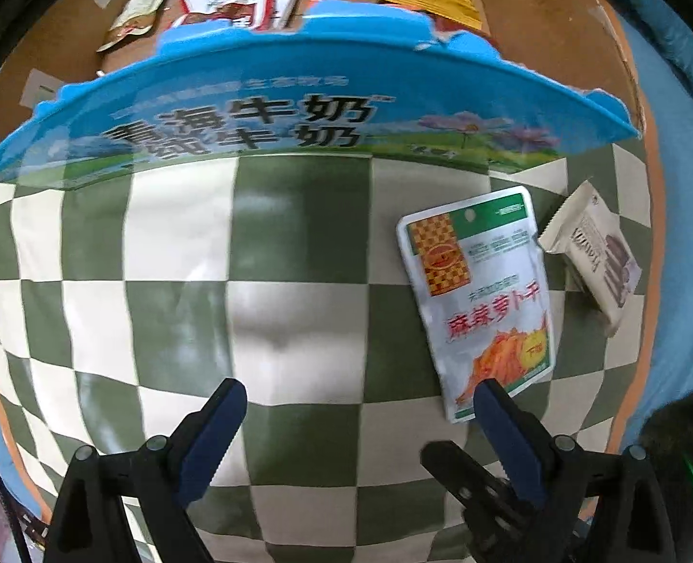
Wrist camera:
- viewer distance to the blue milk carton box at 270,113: 3.9 inches
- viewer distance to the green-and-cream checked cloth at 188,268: 6.3 inches
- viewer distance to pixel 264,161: 6.1 inches
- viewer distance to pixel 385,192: 6.4 inches
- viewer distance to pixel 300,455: 6.8 inches
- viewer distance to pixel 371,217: 6.4 inches
